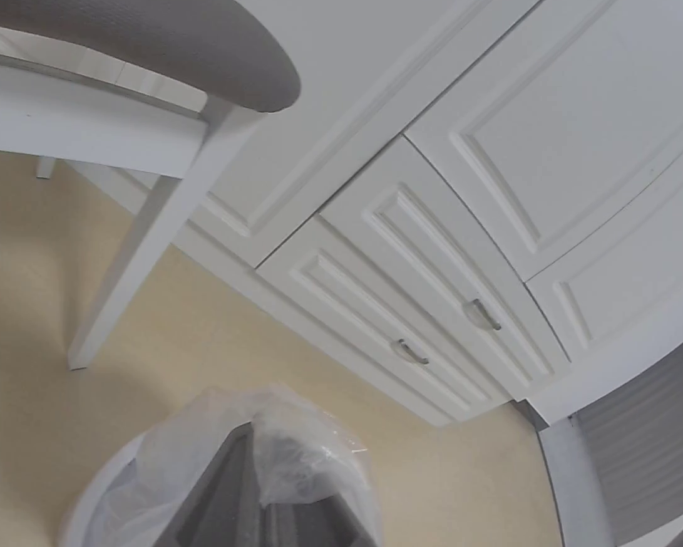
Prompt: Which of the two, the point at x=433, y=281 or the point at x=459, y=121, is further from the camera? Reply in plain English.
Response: Of the point at x=433, y=281 and the point at x=459, y=121, the camera is farther from the point at x=433, y=281.

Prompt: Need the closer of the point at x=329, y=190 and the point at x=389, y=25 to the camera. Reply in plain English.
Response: In this photo, of the point at x=329, y=190 and the point at x=389, y=25, the one closer to the camera is the point at x=389, y=25.

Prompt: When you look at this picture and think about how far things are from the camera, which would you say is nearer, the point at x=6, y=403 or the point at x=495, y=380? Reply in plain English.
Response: Comparing the point at x=6, y=403 with the point at x=495, y=380, the nearer to the camera is the point at x=6, y=403.

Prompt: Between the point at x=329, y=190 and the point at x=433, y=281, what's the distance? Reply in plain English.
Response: A straight line from the point at x=329, y=190 to the point at x=433, y=281 would be 26 cm long.

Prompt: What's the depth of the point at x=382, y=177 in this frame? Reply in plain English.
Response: Relative to the camera, the point at x=382, y=177 sits at a depth of 50 cm.

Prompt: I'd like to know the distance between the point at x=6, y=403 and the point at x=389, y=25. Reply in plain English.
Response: Going straight from the point at x=6, y=403 to the point at x=389, y=25 covers 68 cm.

